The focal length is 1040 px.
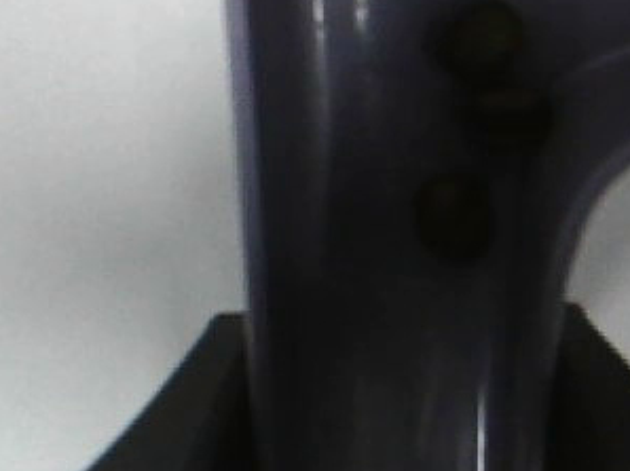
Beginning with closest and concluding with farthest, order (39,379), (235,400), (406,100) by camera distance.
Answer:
(235,400) → (406,100) → (39,379)

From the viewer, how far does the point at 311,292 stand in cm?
13.7

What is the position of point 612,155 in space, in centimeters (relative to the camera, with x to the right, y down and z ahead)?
(3.7, -1.0, 12.6)

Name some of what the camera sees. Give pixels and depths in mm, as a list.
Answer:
- dustpan handle [368, 349]: 139 mm

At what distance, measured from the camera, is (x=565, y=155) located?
127mm

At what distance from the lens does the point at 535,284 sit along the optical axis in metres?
0.134

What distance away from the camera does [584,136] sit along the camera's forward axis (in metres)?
0.126

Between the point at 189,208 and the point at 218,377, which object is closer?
the point at 218,377

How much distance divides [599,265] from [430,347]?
2.5cm

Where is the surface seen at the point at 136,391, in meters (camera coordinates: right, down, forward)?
(-0.025, 0.022, 0.154)

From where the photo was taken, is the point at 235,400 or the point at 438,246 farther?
the point at 438,246

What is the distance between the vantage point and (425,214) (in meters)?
0.130

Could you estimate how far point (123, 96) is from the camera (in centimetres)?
13.5

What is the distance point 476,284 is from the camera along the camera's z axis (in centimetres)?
13.5

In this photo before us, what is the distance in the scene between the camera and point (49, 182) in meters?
0.141
